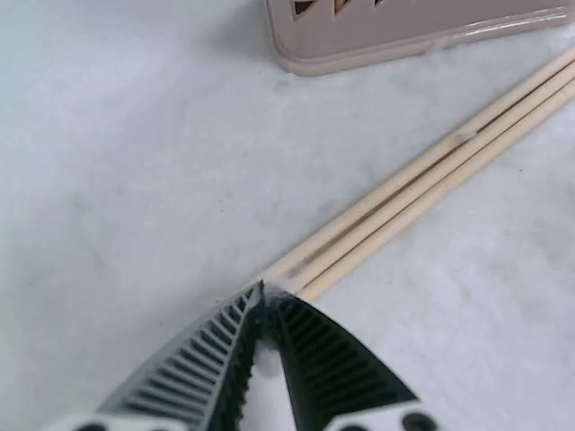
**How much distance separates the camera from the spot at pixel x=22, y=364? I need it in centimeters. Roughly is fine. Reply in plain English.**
Depth: 15 cm.

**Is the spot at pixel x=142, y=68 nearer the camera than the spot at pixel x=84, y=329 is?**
No.

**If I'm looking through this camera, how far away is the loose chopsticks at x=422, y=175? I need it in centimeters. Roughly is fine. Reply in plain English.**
I'd estimate 15 cm.

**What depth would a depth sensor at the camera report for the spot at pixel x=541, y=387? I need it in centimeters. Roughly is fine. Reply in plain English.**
13 cm.

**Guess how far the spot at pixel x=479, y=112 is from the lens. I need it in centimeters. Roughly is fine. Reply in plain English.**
Maybe 16 cm.

